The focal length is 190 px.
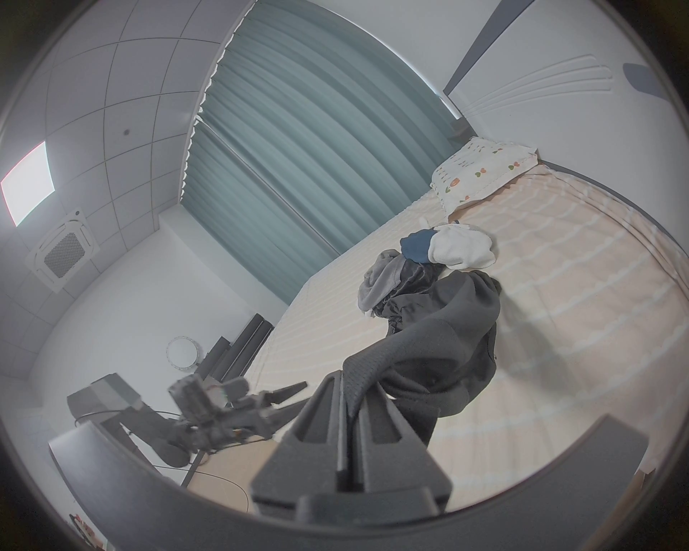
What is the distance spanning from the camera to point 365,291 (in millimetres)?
581

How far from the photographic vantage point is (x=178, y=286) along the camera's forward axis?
237.1cm

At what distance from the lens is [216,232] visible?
104.76 inches

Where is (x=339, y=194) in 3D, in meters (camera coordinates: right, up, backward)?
(-0.044, 0.790, -1.719)

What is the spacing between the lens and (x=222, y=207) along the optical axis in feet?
7.466

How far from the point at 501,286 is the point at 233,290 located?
3191mm

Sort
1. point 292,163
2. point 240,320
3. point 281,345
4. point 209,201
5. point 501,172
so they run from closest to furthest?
point 501,172 < point 281,345 < point 292,163 < point 209,201 < point 240,320

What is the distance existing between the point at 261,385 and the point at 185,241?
2832 millimetres

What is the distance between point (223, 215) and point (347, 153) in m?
2.036

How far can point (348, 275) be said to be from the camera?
1.162 meters

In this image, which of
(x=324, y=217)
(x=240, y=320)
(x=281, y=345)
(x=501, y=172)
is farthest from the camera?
(x=240, y=320)

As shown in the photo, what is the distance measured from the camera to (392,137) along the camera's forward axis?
1261mm

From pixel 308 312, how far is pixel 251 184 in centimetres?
170.9

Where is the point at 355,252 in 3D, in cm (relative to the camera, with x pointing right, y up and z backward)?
(9.2, 17.7, -142.6)

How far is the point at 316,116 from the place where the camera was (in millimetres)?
1286

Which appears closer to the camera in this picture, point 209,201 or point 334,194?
point 334,194

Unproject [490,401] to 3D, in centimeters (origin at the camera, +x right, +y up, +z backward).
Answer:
(22.2, -19.1, -20.3)

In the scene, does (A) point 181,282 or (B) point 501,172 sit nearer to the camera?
(B) point 501,172

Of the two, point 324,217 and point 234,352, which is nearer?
point 324,217

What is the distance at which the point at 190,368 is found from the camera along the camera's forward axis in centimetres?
206.3

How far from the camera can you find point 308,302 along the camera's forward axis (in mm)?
1388

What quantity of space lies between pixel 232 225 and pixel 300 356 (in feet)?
7.987

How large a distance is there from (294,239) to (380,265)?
1.875m
